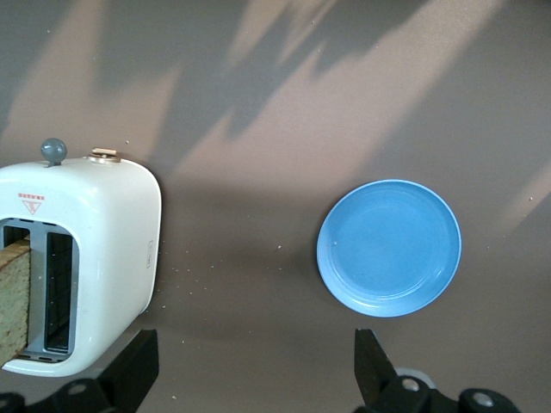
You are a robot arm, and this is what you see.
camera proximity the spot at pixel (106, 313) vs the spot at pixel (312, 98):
The spot at pixel (106, 313).
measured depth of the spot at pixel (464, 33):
43.1 centimetres.
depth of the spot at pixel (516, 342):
51.2 centimetres.
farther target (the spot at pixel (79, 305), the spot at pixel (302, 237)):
The spot at pixel (302, 237).
